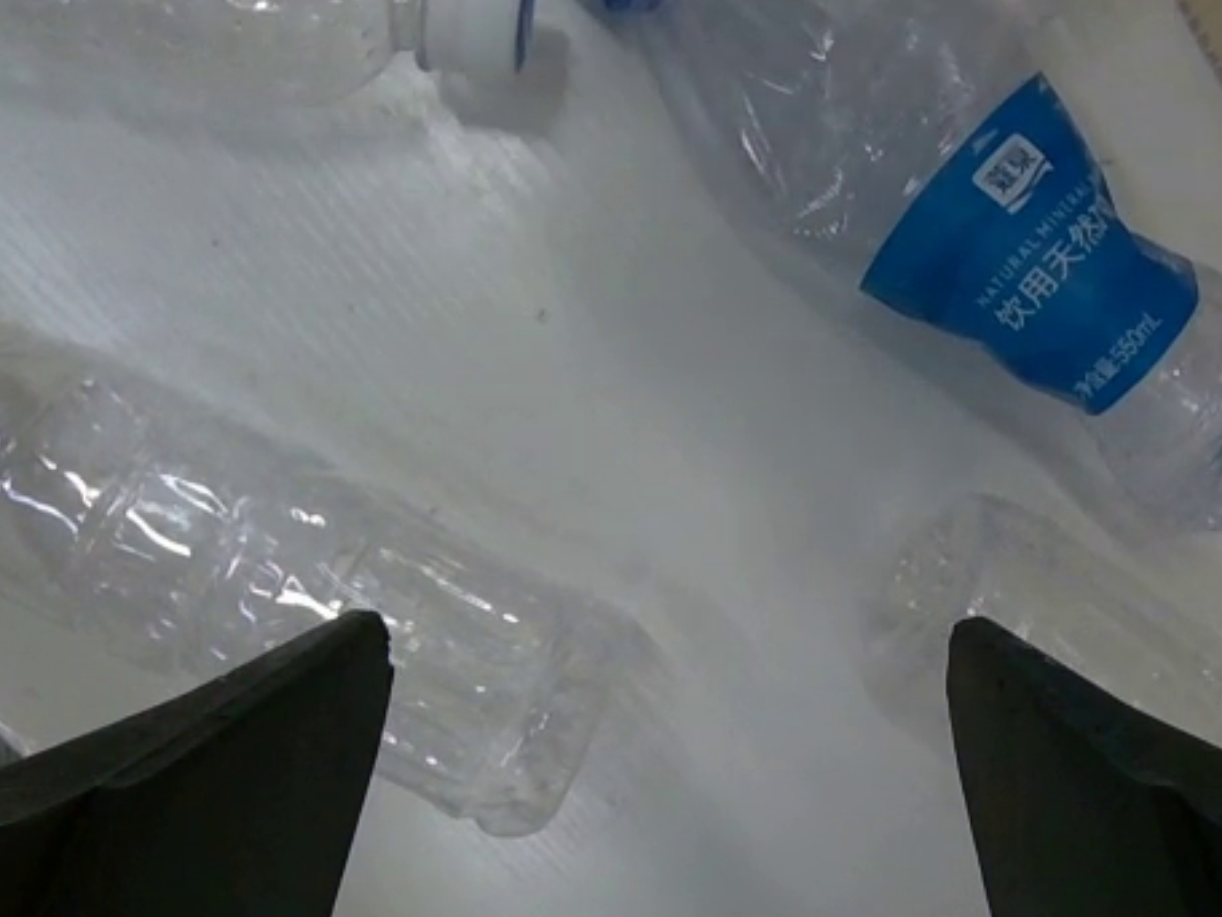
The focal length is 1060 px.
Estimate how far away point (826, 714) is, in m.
0.308
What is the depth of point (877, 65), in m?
0.238
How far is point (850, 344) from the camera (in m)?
0.295
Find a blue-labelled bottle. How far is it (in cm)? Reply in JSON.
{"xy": [880, 124], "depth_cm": 23.6}
